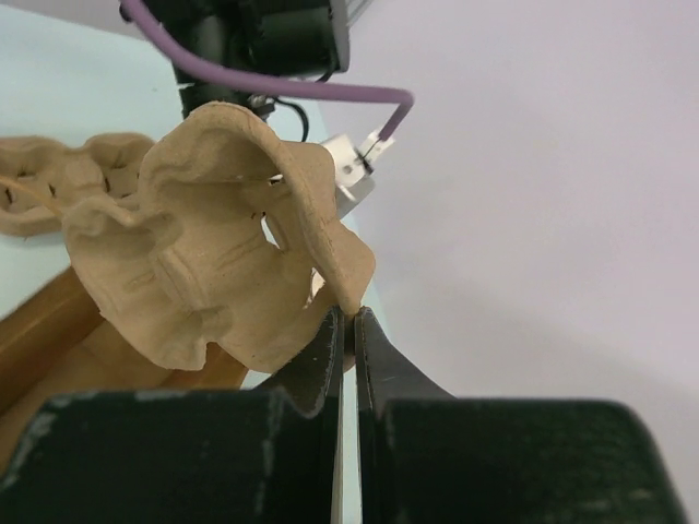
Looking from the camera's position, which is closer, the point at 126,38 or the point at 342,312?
the point at 342,312

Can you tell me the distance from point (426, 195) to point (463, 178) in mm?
83

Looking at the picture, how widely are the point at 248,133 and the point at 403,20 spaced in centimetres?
80.1

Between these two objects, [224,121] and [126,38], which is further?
[126,38]

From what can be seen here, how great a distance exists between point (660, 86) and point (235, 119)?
60.1 cm

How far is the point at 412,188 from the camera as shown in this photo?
2.675ft

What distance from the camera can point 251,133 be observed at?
0.128m

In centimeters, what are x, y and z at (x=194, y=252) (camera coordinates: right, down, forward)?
(-7.2, -0.6, 19.3)

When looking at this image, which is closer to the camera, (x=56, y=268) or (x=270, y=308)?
(x=270, y=308)

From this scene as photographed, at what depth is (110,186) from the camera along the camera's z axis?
57.9 centimetres

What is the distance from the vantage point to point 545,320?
65.1 cm

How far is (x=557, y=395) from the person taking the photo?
64.7 centimetres

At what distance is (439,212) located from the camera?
2.545ft

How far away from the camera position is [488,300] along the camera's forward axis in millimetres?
718

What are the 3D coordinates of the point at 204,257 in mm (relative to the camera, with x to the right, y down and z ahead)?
(-68, -4, 195)

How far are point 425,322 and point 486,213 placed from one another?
0.241 m

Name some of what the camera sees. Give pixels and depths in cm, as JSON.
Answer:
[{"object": "carrier", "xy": [208, 262], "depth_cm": 19.5}]

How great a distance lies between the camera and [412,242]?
0.827 meters
